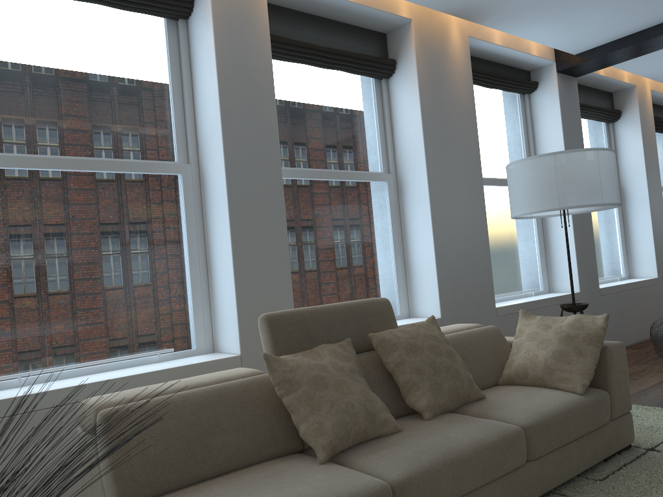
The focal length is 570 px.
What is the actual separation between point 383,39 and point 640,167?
4078 millimetres

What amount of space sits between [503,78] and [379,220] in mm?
2181

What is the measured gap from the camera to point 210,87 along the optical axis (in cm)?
342

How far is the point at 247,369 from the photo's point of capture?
259 cm

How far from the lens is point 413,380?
2684 mm

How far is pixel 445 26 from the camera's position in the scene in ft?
15.5

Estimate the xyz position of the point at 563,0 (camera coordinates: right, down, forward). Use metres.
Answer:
(1.77, -1.89, 4.37)

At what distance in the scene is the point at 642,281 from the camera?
6.57 m

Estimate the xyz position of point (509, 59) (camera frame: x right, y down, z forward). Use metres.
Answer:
(1.72, -1.84, 5.57)

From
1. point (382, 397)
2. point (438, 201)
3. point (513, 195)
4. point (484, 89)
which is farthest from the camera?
point (484, 89)

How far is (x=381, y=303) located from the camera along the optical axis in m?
3.01

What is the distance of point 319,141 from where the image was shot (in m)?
4.27

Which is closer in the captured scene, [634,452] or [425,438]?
[425,438]

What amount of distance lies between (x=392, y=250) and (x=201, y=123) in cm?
183

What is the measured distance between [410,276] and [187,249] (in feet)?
6.20

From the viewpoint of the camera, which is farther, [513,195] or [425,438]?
[513,195]

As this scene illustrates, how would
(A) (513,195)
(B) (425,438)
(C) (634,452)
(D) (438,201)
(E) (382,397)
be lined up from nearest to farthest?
(B) (425,438)
(E) (382,397)
(C) (634,452)
(A) (513,195)
(D) (438,201)

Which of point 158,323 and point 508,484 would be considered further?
point 158,323

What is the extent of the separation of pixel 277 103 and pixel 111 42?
116cm

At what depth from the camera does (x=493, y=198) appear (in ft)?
18.0

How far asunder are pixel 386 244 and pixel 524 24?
7.12 ft

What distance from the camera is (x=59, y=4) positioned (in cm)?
319

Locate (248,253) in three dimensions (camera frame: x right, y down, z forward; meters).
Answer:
(-0.49, 0.03, 3.38)
